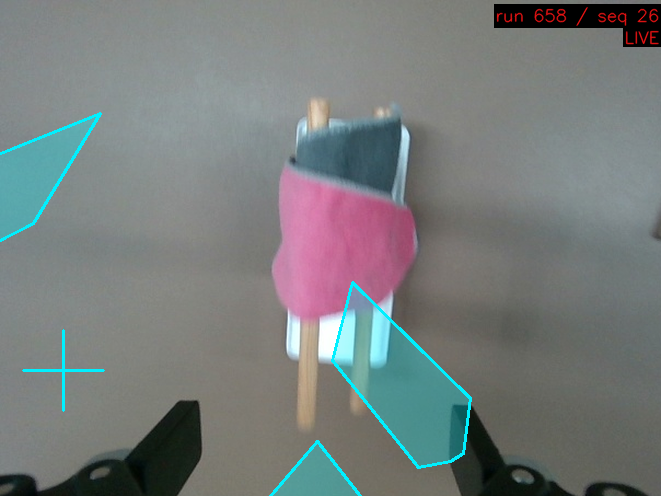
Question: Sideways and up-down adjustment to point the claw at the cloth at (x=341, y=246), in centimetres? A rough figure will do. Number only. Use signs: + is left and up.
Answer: [+0, +6]

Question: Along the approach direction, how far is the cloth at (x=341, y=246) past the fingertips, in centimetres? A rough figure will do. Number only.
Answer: 14

